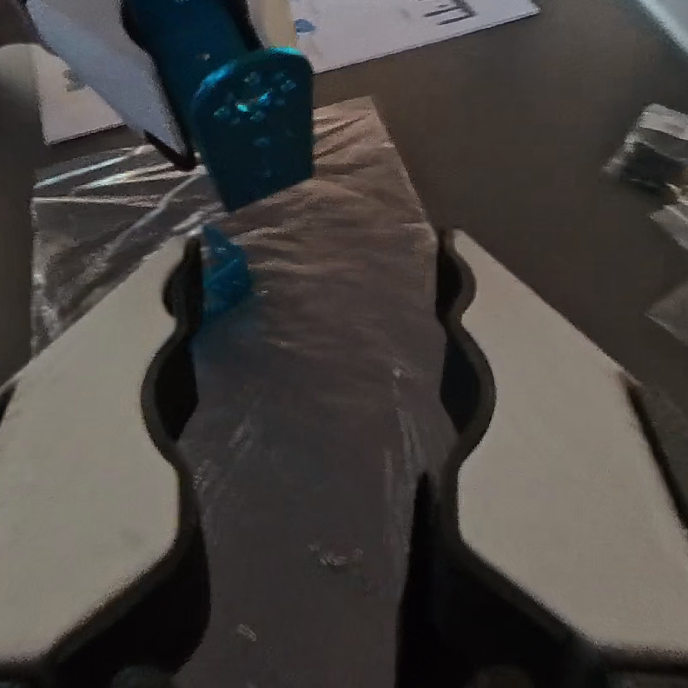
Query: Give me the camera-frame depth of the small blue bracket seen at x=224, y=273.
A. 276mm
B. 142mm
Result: A
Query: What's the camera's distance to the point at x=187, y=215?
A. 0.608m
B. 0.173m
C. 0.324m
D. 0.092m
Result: C
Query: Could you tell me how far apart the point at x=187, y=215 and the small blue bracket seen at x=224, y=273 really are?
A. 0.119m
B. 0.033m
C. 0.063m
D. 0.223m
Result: C
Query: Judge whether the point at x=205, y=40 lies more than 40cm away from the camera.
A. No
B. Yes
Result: A
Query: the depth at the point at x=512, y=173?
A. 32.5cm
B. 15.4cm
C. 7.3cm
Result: A
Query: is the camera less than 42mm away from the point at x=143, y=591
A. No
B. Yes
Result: A
